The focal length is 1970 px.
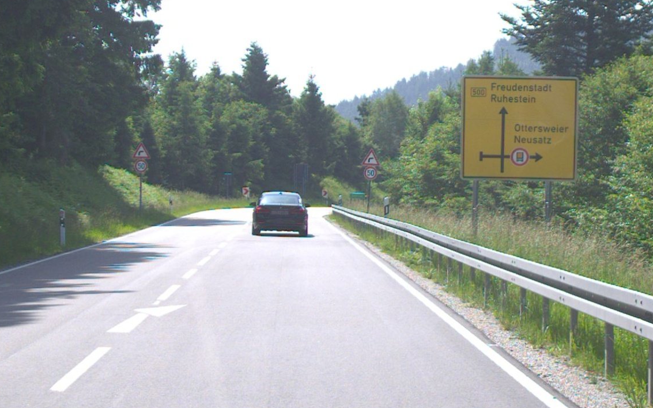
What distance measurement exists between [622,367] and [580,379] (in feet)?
1.21

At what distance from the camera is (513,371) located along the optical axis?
1620 centimetres

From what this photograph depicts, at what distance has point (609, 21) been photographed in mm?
71775

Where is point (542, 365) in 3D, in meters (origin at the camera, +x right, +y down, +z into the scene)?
(1.87, 1.40, 17.18)

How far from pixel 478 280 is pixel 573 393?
15.3 meters

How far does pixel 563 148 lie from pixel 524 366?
21.7m

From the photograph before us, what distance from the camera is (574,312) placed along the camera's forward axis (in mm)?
20369

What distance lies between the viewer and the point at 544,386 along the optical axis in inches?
597

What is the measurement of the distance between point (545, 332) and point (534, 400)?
5.86 metres

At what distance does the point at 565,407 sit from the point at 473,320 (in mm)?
8885

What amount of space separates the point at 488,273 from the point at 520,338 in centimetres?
795

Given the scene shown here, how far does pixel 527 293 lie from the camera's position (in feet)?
72.3

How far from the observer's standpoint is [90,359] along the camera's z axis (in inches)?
669

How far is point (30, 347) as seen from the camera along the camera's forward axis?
725 inches

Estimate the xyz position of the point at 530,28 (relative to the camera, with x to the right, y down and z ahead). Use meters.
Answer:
(7.64, -6.53, 74.03)

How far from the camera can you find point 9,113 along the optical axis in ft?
167

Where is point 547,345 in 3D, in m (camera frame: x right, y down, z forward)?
(2.15, 1.37, 19.25)

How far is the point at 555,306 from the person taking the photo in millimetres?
21377
